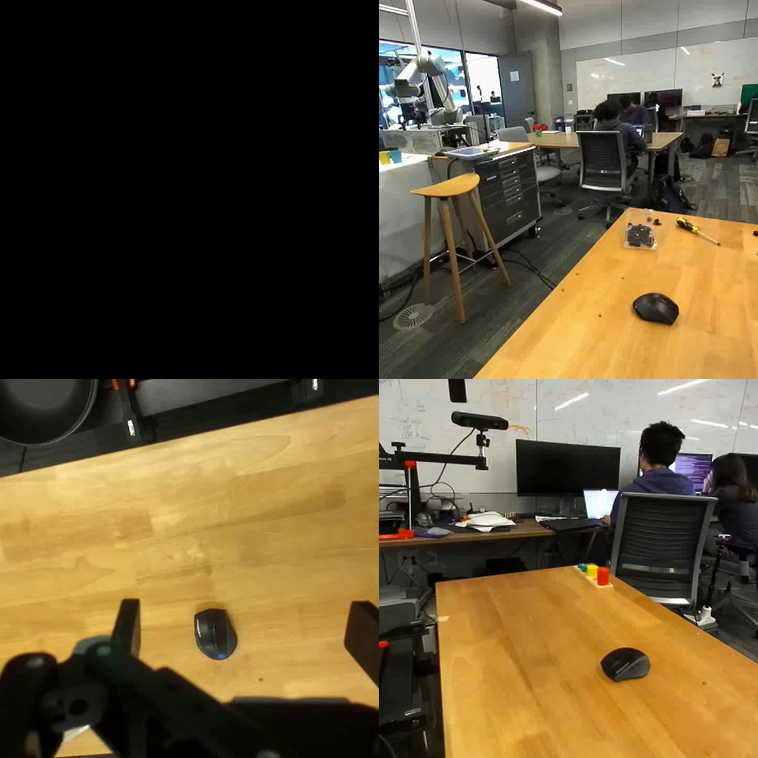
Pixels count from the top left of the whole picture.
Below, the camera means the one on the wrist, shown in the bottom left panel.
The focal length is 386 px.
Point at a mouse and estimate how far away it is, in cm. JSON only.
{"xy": [215, 633], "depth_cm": 66.0}
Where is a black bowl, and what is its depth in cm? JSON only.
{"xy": [41, 411], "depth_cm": 68.5}
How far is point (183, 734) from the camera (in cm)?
7.9
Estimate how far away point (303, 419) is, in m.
0.545
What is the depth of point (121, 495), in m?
0.616
